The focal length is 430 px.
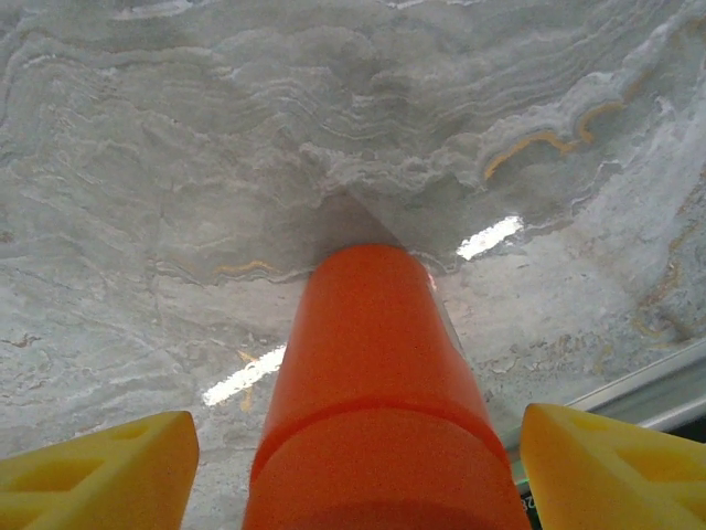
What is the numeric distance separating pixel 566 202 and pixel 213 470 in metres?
0.190

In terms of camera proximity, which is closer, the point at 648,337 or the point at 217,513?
the point at 648,337

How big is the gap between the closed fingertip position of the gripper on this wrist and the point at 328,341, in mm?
21

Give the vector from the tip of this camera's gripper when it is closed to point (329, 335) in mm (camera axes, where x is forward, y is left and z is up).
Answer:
(11, 7, 19)

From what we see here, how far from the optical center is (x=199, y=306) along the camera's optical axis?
16.9 cm

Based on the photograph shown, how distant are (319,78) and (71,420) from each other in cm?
18.0

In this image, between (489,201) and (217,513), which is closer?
(489,201)

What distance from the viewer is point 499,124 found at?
14.3 centimetres

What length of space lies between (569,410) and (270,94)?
4.86 inches

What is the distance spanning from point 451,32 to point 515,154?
44 millimetres

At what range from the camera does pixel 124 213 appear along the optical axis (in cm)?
15.6

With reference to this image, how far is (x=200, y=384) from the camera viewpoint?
0.182 metres

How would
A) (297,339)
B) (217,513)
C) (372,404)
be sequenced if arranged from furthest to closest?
(217,513)
(297,339)
(372,404)

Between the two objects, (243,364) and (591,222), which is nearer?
(591,222)

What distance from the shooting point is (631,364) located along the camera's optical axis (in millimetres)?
176

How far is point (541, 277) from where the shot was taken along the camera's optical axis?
163 millimetres

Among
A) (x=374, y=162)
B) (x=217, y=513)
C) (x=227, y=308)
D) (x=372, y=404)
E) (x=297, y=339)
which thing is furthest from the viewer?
(x=217, y=513)

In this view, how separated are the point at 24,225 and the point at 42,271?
0.018 m

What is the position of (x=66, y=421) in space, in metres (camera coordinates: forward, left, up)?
(0.190, 0.128, -0.069)

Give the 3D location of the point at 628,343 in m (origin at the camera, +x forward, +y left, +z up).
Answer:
(0.173, -0.111, -0.032)

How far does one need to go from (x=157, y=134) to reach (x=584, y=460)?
150 mm

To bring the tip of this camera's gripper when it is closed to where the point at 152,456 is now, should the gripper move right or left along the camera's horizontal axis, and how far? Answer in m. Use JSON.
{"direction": "left", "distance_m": 0.037}

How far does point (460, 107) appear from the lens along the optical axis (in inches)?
5.57

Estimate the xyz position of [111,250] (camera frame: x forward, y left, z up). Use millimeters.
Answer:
(161, 91, 6)

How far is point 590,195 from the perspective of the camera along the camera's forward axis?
0.151 m

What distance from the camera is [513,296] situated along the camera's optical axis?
0.544 ft

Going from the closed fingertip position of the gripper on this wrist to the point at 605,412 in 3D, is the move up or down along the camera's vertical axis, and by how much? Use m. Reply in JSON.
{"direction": "down", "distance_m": 0.028}
